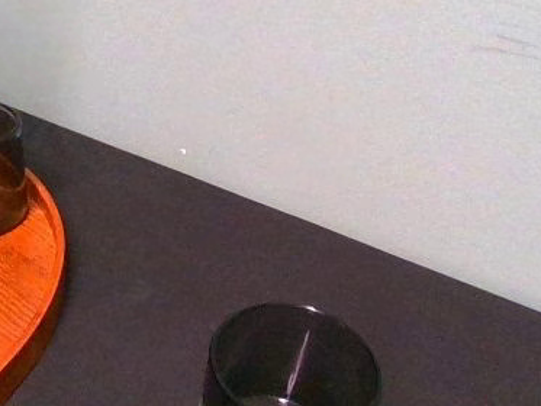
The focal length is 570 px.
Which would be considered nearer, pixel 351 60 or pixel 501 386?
pixel 501 386

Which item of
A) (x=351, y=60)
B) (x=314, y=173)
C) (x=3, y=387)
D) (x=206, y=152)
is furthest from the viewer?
(x=206, y=152)

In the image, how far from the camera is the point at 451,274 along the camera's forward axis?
391mm

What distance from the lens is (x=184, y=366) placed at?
27.3 centimetres

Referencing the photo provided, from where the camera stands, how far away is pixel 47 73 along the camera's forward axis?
0.47m

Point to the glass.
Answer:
[285, 402]

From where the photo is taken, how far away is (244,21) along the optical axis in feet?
1.27

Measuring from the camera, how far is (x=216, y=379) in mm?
196

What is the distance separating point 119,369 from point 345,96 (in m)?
0.22

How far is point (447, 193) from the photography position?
372 millimetres

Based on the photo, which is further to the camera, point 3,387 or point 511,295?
point 511,295

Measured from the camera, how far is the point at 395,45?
1.157 feet

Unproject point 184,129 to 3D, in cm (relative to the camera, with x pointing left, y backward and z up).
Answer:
(6.4, -43.9, 5.4)

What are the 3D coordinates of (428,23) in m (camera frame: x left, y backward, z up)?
(-0.091, -0.340, 0.102)

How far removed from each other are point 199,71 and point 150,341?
8.19 inches

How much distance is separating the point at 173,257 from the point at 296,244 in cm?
8.5

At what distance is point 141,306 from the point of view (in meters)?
0.30

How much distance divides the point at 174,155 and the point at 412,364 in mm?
246
